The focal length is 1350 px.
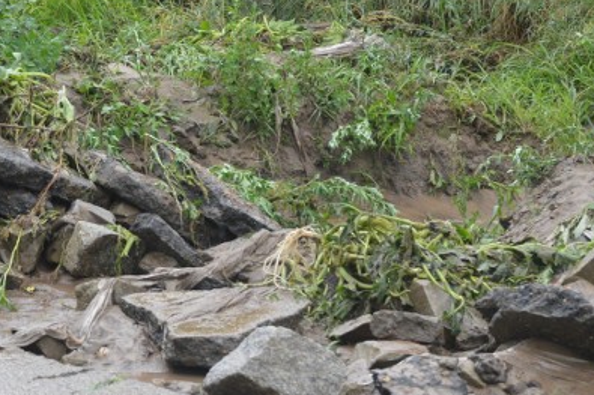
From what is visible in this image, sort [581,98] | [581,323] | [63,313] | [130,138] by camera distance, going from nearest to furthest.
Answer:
[581,323]
[63,313]
[130,138]
[581,98]

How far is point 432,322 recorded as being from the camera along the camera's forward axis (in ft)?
18.4

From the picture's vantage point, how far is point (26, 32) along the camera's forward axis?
9.03 m

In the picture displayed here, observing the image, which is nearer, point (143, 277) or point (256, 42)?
point (143, 277)

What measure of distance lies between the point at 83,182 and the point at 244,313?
176 cm

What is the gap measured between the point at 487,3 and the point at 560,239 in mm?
4848

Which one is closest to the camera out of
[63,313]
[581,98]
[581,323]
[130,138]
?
[581,323]

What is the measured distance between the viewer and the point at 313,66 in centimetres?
931

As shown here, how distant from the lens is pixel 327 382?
5.06m

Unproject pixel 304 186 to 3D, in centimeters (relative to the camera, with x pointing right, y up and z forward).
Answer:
(5, 6, 820)

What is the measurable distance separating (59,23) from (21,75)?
2431mm

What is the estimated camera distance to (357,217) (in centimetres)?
644

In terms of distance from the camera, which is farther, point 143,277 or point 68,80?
point 68,80

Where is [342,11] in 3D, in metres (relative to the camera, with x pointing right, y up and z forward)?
(0.37, 1.53, 11.09)

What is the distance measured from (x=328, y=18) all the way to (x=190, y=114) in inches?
106

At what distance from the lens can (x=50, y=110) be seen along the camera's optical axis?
25.1 feet

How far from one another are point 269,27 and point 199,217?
121 inches

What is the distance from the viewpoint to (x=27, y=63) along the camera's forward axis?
28.1 feet

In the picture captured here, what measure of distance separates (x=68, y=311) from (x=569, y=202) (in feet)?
9.73

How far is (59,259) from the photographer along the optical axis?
22.6ft

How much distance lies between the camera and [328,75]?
9.28 meters

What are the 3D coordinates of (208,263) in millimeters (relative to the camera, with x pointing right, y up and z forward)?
(-442, -331, 6801)

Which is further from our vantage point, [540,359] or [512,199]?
[512,199]
